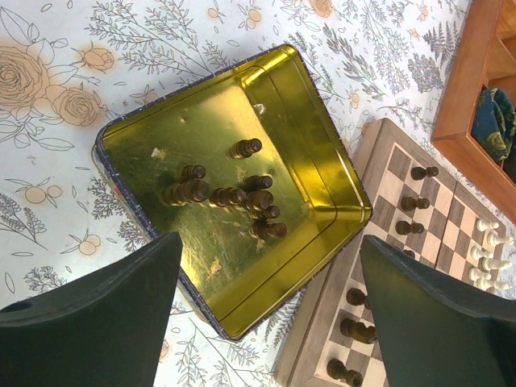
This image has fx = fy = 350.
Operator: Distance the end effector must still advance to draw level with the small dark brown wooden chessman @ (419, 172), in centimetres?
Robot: roughly 18.6 cm
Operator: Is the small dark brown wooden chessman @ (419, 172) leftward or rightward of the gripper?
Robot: right
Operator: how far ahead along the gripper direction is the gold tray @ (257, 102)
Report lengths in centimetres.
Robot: roughly 18.2 cm
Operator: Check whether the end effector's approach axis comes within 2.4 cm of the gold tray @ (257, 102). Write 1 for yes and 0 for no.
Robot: 0
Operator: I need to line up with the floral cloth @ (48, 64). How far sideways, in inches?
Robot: left: 6.0 in
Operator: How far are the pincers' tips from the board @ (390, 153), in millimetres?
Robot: roughly 266 mm
